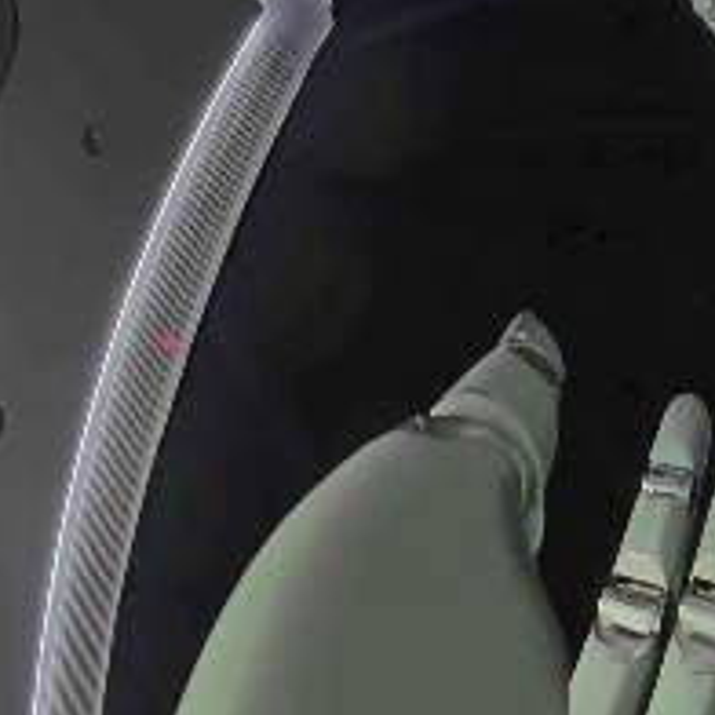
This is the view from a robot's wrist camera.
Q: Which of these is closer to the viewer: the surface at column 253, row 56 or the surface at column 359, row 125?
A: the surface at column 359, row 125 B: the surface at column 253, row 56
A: A: the surface at column 359, row 125
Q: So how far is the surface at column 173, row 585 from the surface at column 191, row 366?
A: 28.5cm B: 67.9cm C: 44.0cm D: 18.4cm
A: C: 44.0cm
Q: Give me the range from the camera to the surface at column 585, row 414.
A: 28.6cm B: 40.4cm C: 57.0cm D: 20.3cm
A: C: 57.0cm
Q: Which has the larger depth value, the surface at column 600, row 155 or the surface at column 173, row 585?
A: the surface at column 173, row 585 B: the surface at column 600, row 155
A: A: the surface at column 173, row 585
